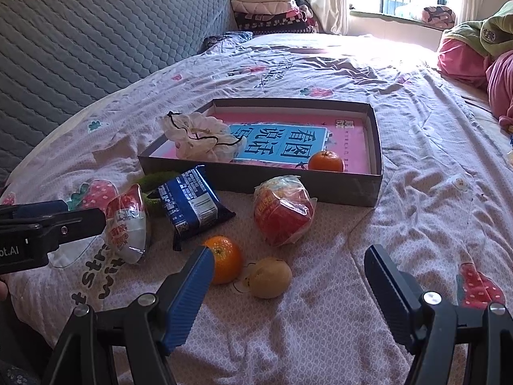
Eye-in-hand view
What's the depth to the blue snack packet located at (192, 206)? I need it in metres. 0.21 m
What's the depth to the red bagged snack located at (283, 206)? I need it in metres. 0.18 m
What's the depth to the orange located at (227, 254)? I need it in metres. 0.18 m
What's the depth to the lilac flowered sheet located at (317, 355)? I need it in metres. 0.14 m
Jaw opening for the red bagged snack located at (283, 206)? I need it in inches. 2 in
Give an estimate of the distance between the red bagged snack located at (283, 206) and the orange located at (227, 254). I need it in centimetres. 6 cm
